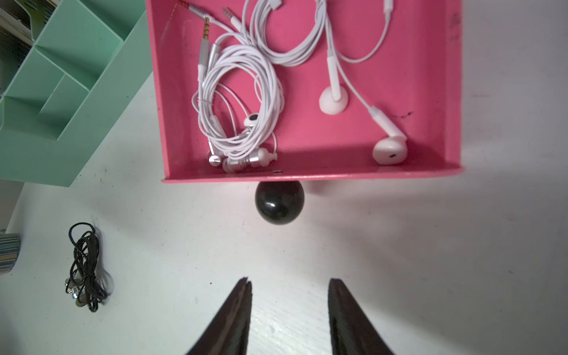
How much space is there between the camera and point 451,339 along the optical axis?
0.356 ft

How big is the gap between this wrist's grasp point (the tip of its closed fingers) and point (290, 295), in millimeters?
62

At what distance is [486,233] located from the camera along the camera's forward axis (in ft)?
0.365

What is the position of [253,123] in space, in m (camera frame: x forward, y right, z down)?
(0.136, -0.021, -0.033)

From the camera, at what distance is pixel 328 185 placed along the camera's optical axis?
0.153 metres

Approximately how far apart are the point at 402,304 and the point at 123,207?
31.3cm

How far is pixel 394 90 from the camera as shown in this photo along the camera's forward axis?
117 millimetres

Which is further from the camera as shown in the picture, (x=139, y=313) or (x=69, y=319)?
(x=69, y=319)

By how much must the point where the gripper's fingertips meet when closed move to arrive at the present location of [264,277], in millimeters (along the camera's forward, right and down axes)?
(64, -17, 25)

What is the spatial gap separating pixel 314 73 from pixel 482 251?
0.451 feet

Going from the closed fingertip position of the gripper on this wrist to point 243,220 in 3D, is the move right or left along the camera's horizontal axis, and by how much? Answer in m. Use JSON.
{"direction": "left", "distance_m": 0.038}

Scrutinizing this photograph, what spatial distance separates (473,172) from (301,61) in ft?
0.398

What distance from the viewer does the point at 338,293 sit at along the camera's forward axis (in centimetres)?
8.2

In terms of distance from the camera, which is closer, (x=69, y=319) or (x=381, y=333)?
(x=381, y=333)

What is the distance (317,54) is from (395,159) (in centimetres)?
7.8

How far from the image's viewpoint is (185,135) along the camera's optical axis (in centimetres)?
15.1

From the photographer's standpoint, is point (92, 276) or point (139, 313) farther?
point (92, 276)

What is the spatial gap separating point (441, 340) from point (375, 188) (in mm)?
85

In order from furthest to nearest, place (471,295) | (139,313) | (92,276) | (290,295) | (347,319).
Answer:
1. (92,276)
2. (139,313)
3. (290,295)
4. (471,295)
5. (347,319)

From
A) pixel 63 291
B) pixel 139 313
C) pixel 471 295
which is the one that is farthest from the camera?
pixel 63 291

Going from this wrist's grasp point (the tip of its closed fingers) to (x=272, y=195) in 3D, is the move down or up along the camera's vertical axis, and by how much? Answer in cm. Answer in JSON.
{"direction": "up", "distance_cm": 4.0}

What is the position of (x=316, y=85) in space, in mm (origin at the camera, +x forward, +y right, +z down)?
(129, 20, -55)

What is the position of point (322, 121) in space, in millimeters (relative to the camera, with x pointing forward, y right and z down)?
(129, 24, -33)

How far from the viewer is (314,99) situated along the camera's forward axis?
0.130 meters

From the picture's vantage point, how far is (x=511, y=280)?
0.104 metres

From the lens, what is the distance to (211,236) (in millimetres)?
189

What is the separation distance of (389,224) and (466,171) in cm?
5.3
